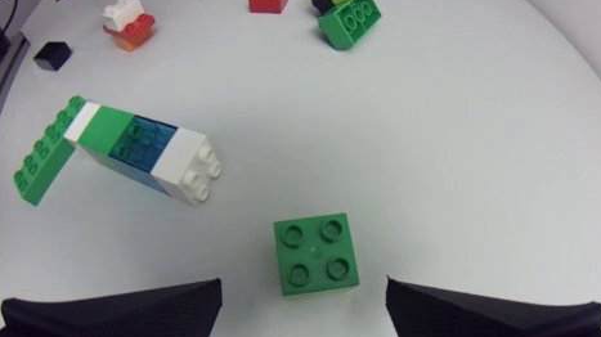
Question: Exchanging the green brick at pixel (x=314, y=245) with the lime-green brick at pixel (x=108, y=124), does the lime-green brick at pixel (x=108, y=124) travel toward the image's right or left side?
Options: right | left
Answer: right

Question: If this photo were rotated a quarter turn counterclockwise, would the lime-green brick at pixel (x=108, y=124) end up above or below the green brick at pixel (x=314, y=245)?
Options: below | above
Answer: below

